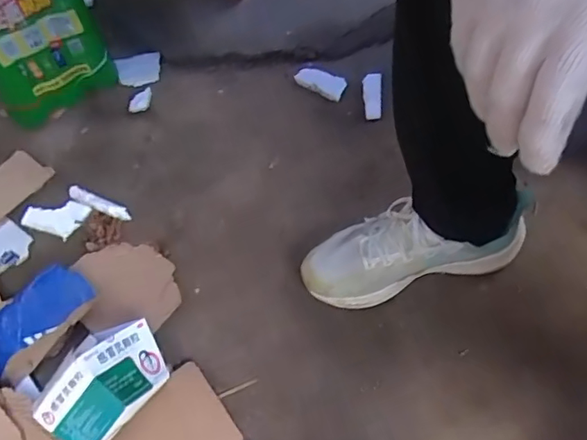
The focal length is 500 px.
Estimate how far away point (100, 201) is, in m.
0.744
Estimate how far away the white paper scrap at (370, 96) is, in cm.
84.3
